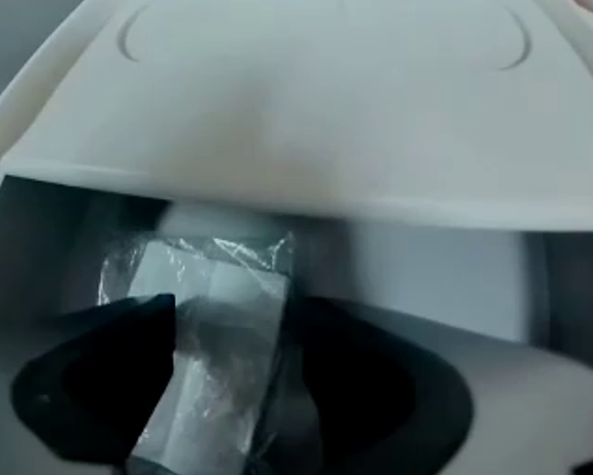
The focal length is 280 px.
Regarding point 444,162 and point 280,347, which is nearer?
point 444,162

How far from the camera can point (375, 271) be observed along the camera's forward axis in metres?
0.12

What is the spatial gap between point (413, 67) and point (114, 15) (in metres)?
0.15

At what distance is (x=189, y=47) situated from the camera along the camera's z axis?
0.279 ft

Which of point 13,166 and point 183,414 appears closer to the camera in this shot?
point 13,166

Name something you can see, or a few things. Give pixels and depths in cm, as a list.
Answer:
- small package (226, 312): 11.0 cm
- white lid (342, 95): 7.6 cm

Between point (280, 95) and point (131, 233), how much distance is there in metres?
0.10

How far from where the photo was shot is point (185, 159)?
7.1 centimetres

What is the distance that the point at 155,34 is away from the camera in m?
0.09

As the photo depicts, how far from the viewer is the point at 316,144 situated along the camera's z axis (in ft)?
0.24

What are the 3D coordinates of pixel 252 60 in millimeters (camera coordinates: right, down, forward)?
(-13, -59, 82)

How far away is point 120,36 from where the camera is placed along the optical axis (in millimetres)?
91

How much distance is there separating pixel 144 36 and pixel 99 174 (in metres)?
0.07

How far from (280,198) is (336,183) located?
0.047 ft

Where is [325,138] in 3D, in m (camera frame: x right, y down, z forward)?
(0.008, -0.026, 0.073)

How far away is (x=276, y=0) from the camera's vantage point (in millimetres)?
91

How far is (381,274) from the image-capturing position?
0.12 metres
